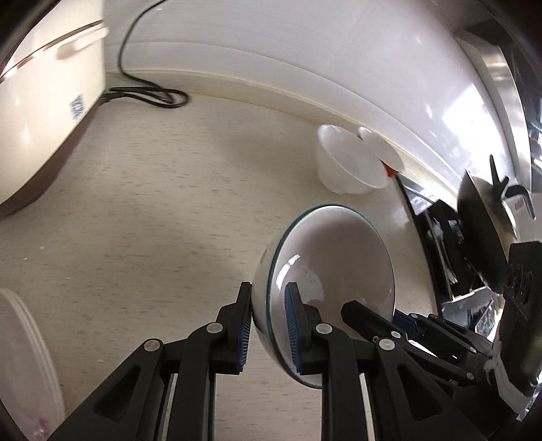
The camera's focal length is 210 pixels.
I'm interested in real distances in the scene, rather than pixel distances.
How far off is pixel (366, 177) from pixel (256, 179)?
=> roughly 14.7 centimeters
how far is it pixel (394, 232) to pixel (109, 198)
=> roughly 35.9 centimeters
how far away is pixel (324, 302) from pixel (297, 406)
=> roughly 9.5 centimeters
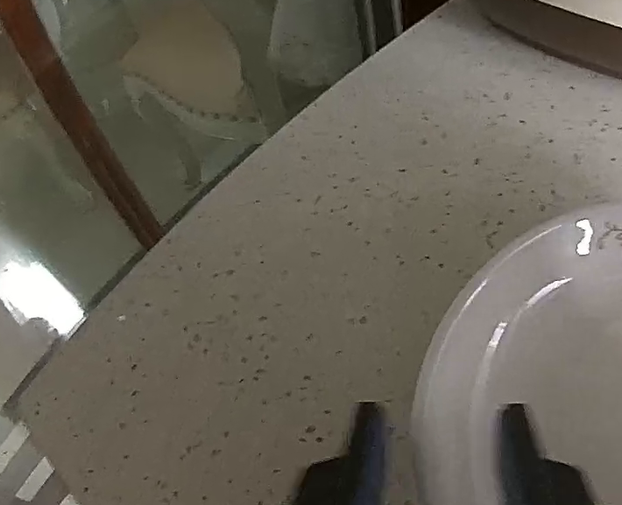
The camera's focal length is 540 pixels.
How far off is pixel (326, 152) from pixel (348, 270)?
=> roughly 5.6 centimeters
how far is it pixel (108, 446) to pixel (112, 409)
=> roughly 1.3 centimeters
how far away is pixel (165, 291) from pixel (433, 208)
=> roughly 10.0 centimeters
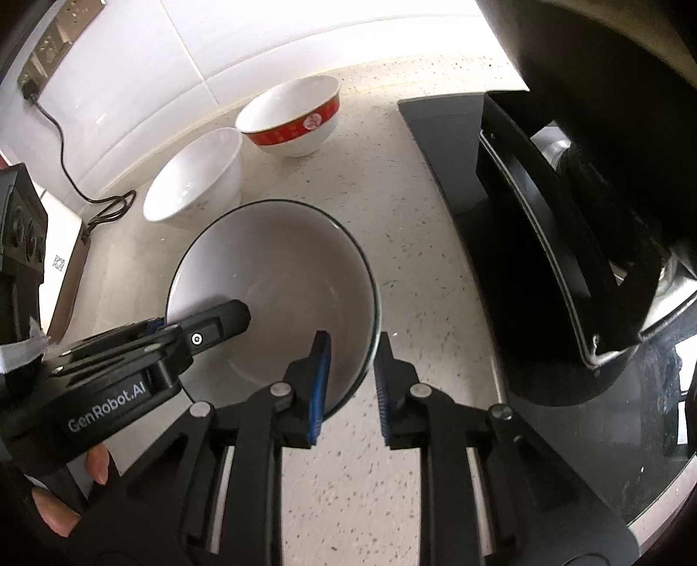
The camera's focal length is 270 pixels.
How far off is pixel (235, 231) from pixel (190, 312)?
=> roughly 5.2 centimeters
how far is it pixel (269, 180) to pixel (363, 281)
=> roughly 15.9 centimeters
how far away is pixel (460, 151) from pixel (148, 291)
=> roughly 29.7 centimeters
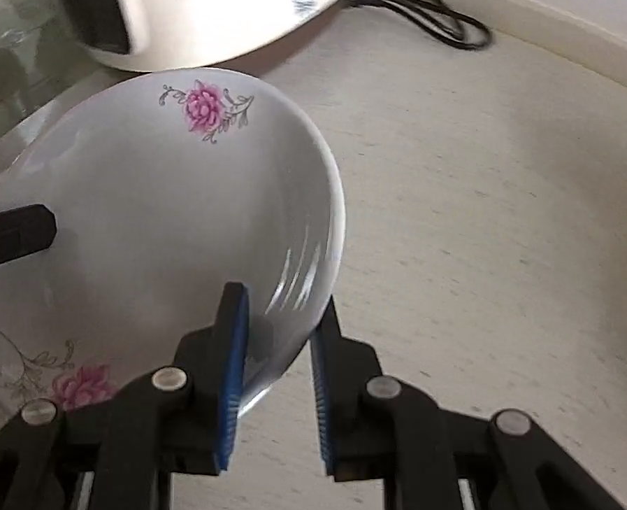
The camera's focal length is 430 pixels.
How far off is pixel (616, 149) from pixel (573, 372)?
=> roughly 15.6 centimeters
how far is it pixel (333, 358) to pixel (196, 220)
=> roughly 6.4 centimeters
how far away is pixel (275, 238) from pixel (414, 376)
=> roughly 8.5 centimeters
